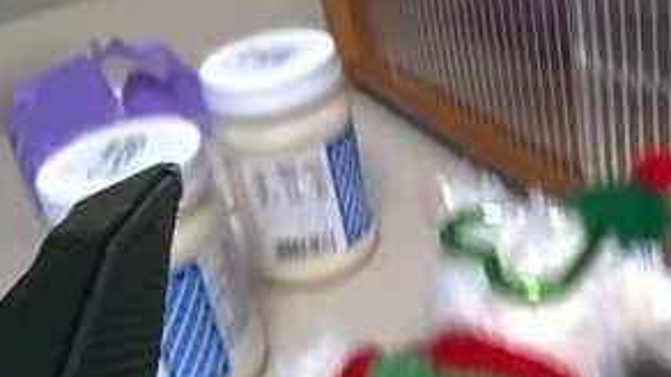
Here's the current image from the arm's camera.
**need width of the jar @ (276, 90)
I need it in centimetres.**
A grasp on the jar @ (276, 90) requires a jaw opening of about 5.0 centimetres.

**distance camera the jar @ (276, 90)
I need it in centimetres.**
Looking through the camera, the jar @ (276, 90) is about 33.8 centimetres away.

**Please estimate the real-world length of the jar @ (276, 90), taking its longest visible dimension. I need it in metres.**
Judging from the image, the jar @ (276, 90) is about 0.104 metres long.

